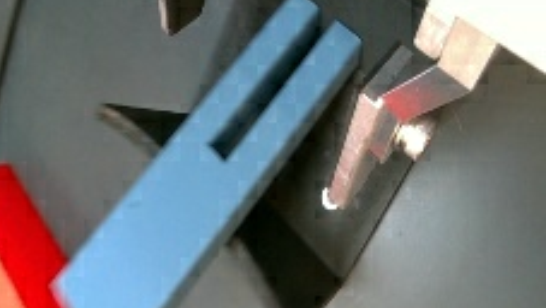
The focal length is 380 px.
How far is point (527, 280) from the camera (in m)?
0.158
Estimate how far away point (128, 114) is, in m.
0.190
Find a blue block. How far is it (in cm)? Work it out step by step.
Location: (121, 287)
Edges: (162, 153), (244, 215)
Size in pixels = sqrt((244 - 162)**2 + (215 - 153)**2) = 103 px
Real size ~ 4.2 cm
Distance from the camera = focal length * real size / size in pixels = 380 * 4.2 / 103 = 15.5 cm
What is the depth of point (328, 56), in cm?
17.2
